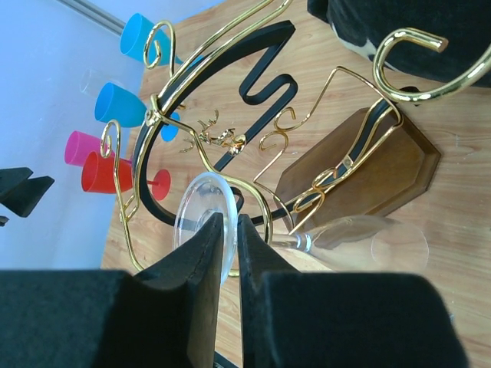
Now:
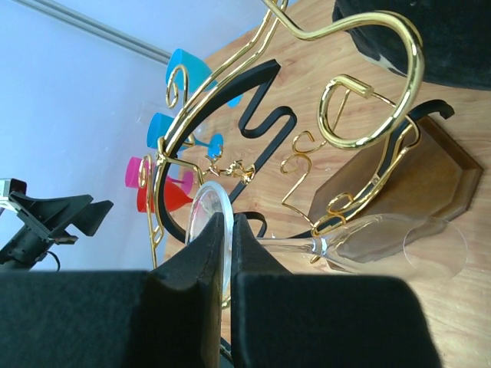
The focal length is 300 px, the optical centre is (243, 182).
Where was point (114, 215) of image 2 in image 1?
[49, 195]
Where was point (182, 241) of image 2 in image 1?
[159, 217]
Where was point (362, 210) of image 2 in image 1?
[331, 191]
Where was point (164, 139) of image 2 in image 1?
[158, 96]
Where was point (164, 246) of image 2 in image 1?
[107, 231]
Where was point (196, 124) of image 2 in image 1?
[199, 82]
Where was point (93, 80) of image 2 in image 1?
[26, 37]
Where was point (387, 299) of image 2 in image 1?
on the gripper
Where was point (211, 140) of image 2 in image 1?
hidden
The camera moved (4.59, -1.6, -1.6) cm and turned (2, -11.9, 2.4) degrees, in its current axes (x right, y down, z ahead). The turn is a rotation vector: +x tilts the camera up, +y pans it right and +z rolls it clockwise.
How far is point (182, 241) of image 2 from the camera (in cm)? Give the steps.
In image 1: (159, 217)
Lens distortion: small
Corrected for the turn = (159, 217) rotated by (-2, 11.9, -2.4) degrees = (225, 228)
Parallax in x = 225 - 182 = 43 px
Pixels from centre = 225 - 243 = -18 px
Depth = (focal length · move right - pixels from centre · move ahead) / parallax = (300 · 4.59 - (-18) · (-1.6)) / 43 = (1377 - 28.8) / 43 = 1348.2 / 43 = 31.4 cm
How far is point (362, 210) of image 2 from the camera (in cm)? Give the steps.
In image 1: (331, 191)
Lens distortion: small
Corrected for the turn = (331, 191) rotated by (-2, 11.9, -2.4) degrees = (405, 197)
Parallax in x = 405 - 362 = 43 px
Pixels from centre = 405 - 243 = 162 px
Depth = (focal length · move right - pixels from centre · move ahead) / parallax = (300 · 4.59 - 162 · (-1.6)) / 43 = (1377 - (-259.2)) / 43 = 1636.2 / 43 = 38.1 cm
